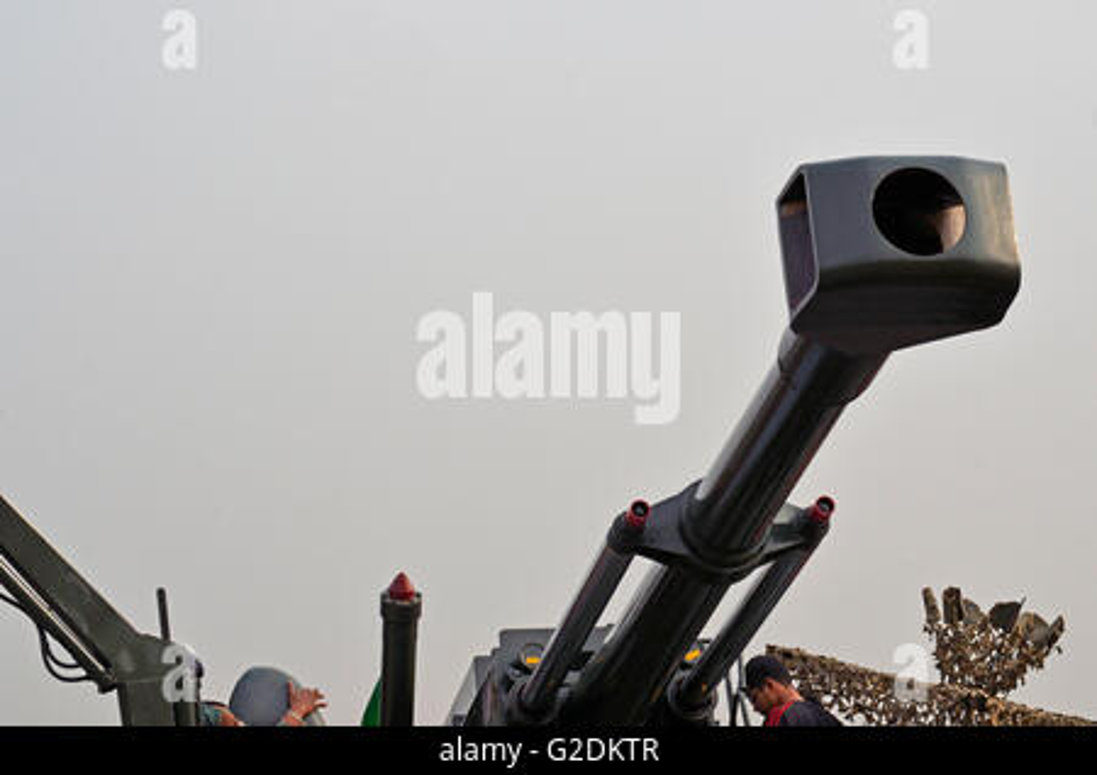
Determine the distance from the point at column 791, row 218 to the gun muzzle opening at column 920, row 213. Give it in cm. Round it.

Straight line: 26 cm.

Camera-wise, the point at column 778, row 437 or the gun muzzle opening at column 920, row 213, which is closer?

The gun muzzle opening at column 920, row 213 is nearer the lens.

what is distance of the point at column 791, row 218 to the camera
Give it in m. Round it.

3.71 m.

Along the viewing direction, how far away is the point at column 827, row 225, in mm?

Maybe 3541 mm.

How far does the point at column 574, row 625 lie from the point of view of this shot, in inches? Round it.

Maybe 207 in.

